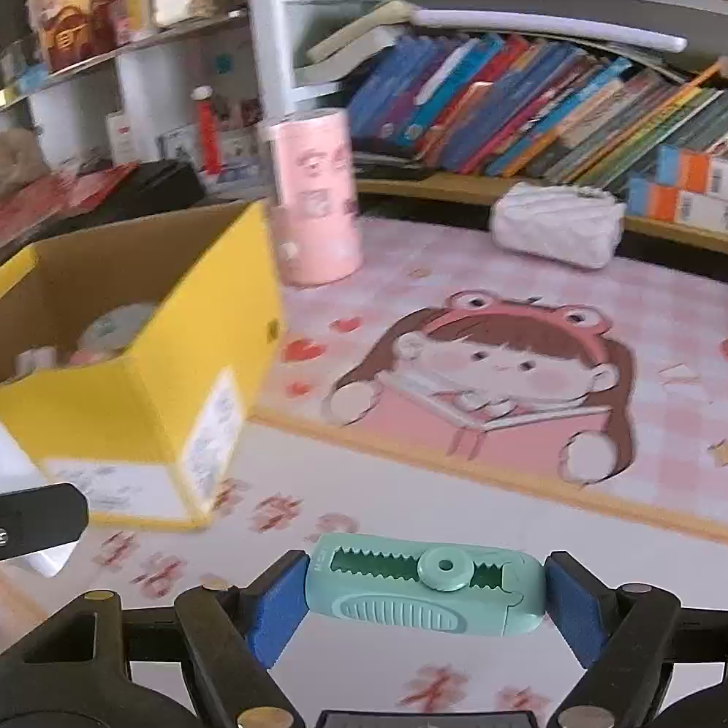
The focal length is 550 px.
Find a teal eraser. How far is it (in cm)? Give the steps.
Position in the image: (427, 594)
Endpoints: (306, 574), (545, 597)
Apparent span = sqrt((545 - 306)^2 + (597 - 574)^2) = 240 px
True span ≈ 5.8 cm
Depth = focal length * true span / apparent span = 550 * 5.8 / 240 = 13.3 cm
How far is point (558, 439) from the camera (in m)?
0.33
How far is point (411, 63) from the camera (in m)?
0.57
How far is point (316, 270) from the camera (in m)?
0.49
